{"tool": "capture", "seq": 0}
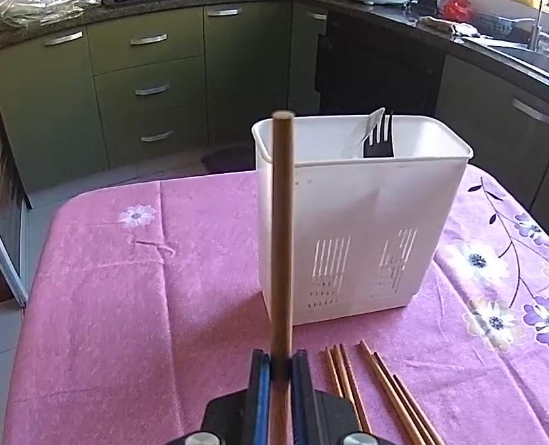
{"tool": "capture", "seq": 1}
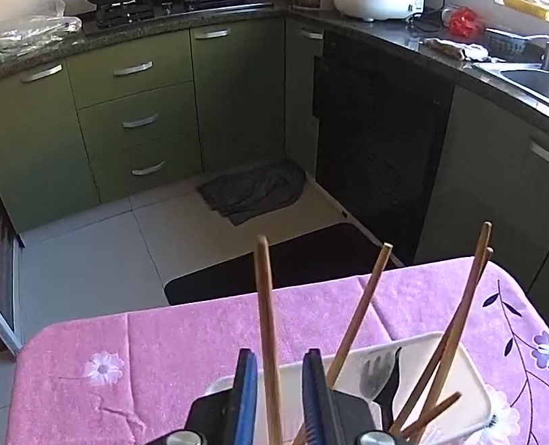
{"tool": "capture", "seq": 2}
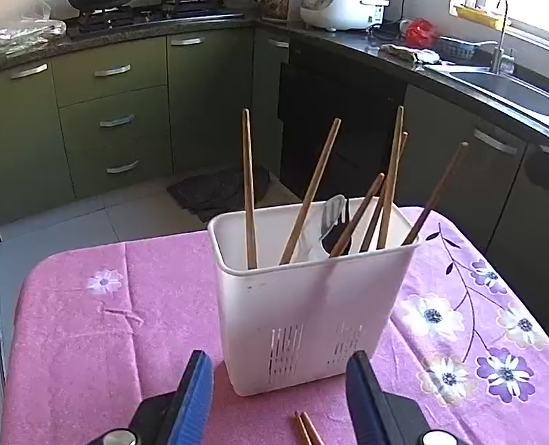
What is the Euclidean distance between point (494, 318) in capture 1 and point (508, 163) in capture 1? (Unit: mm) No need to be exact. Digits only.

594

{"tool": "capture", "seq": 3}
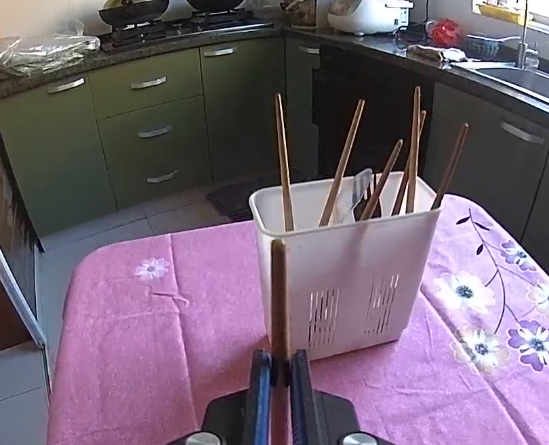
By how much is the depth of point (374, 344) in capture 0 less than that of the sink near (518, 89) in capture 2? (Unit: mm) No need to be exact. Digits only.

838

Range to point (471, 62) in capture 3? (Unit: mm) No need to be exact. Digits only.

1154

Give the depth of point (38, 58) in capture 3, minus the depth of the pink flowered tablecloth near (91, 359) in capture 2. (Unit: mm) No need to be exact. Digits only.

1016

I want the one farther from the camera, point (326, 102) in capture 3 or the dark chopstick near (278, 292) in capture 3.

point (326, 102) in capture 3

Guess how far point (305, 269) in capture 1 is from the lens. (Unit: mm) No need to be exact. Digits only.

1493

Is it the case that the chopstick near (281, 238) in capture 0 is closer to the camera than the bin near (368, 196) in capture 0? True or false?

True.

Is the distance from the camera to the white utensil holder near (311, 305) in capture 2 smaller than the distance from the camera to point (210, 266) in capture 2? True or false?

True.

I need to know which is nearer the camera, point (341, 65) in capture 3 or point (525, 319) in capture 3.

point (525, 319) in capture 3

